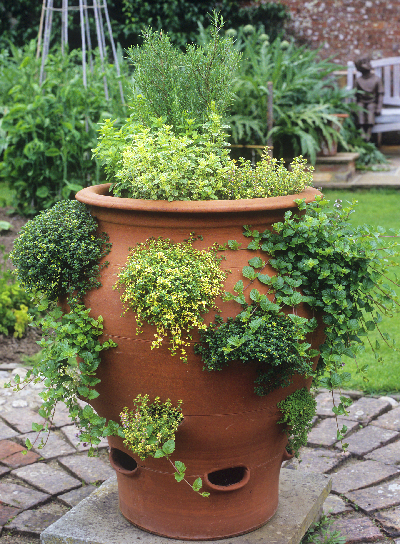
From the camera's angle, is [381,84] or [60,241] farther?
[381,84]

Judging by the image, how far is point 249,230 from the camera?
62.2 inches

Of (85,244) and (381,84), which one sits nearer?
(85,244)

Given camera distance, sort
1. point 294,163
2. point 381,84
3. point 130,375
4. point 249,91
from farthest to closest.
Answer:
point 381,84 > point 249,91 > point 294,163 > point 130,375

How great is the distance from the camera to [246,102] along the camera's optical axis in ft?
21.7

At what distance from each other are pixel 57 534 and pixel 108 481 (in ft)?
1.26

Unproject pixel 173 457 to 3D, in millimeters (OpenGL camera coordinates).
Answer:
(-82, -583, -1619)

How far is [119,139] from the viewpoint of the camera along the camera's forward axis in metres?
1.85

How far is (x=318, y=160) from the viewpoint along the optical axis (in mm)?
6824

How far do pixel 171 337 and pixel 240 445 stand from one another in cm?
44

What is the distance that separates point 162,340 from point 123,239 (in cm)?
36

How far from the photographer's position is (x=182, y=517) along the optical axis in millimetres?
1688

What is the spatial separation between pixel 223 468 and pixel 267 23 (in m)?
9.57

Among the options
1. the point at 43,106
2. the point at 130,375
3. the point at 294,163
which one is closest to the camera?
the point at 130,375

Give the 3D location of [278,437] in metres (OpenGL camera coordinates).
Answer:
(0.26, -0.55, -1.72)

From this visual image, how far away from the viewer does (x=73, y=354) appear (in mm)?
1526

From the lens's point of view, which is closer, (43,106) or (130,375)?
(130,375)

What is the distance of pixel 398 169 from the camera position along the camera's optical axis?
7.56m

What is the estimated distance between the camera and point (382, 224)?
17.3 ft

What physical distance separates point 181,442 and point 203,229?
0.66 m

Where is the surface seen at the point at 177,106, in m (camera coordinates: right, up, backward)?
(-0.08, 0.56, -1.75)

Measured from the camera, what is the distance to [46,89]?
16.2 ft

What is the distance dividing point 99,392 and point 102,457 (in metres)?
0.96
